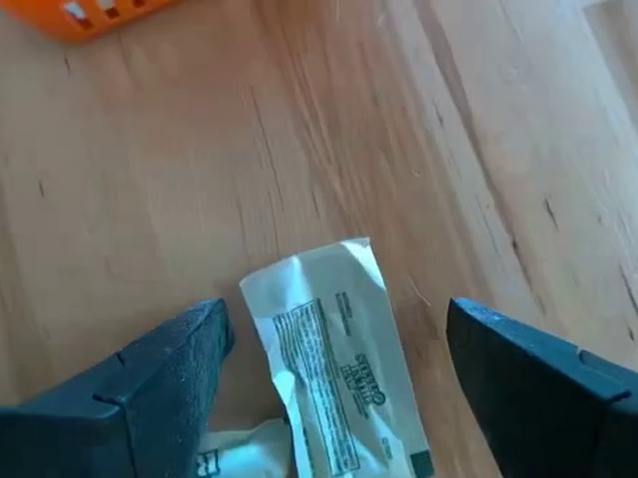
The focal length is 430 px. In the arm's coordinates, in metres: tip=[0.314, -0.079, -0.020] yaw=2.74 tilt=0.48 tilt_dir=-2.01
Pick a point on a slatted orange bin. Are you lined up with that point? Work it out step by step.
Slatted orange bin: at (72, 20)
Where the gripper would land: (340, 313)
Offset right in the image ≈ -0.064 m
Offset up in the image ≈ 0.068 m
Image right, in the arm's axes = (cos(yaw), sin(yaw)) = (cos(2.74), sin(2.74)) = (-0.920, 0.391)
Image up, in the arm's axes = (-sin(yaw), cos(yaw)) = (-0.391, -0.920)
Move = offset right × image right + offset up × image up = -0.064 × (-0.920, 0.391) + 0.068 × (-0.391, -0.920) = (0.032, -0.088) m
Goal = tip + move = (0.314, -0.079) + (0.032, -0.088) = (0.346, -0.167) m
Length of the move = √(0.032² + (-0.088)²) = 0.094 m
Lined up (within 0.02 m)? 0.094 ≥ 0.02, so no
